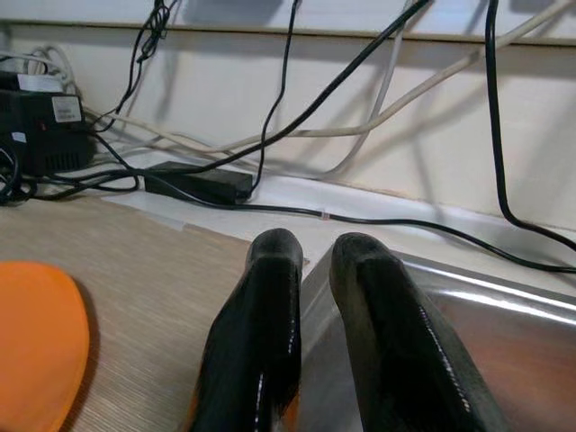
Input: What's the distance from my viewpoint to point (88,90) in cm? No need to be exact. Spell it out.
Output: fifty-seven centimetres
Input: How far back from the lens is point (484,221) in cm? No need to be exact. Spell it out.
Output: thirty-eight centimetres
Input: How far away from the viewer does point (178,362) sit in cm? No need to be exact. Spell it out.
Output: twenty-one centimetres
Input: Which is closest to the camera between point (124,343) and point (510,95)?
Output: point (124,343)
